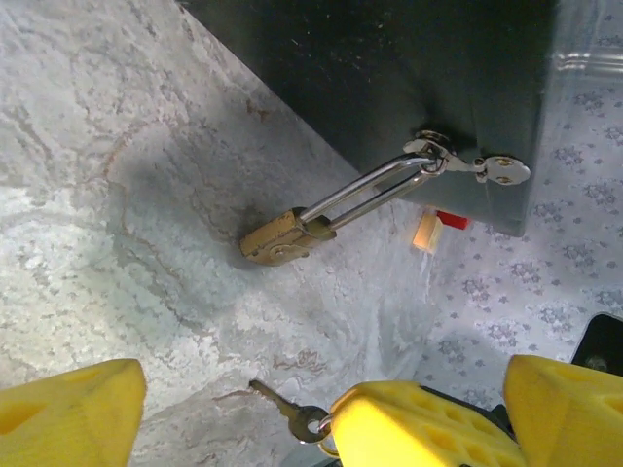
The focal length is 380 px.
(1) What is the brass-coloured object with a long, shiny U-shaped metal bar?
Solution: It is a padlock.
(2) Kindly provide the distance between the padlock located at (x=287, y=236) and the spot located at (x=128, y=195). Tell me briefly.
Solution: About 5.2 cm.
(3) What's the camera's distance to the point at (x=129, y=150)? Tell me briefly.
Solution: Around 9.6 cm.
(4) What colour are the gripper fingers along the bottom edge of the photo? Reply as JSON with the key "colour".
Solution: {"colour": "yellow"}
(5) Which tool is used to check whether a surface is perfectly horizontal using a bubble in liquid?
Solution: A spirit level
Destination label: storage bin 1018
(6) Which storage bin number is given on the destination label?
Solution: Bin 1018
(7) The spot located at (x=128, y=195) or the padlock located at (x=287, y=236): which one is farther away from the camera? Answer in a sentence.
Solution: The more distant is the padlock.
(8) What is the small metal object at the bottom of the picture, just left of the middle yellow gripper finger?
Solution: It is a key.
